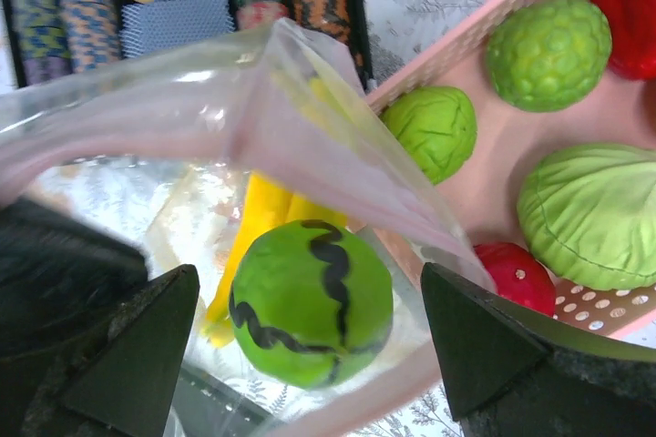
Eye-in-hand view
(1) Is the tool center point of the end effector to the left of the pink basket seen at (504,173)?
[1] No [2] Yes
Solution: 2
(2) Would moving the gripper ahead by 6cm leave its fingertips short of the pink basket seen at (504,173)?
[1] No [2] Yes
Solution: 2
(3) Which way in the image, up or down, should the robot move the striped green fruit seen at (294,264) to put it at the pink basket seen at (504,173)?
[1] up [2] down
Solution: 1
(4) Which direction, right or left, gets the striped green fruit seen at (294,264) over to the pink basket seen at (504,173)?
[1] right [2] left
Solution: 1
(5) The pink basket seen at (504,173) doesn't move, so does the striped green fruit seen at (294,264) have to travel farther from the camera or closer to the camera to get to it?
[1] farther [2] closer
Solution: 1
